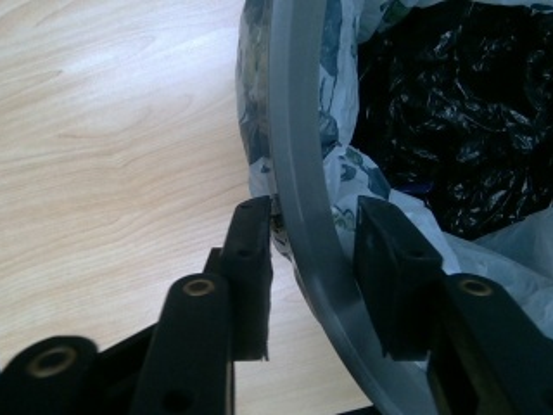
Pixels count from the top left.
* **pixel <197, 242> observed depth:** 0.383 meters
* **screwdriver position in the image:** No screwdriver in view
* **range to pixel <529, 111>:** 0.196 meters
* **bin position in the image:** <303, 215>
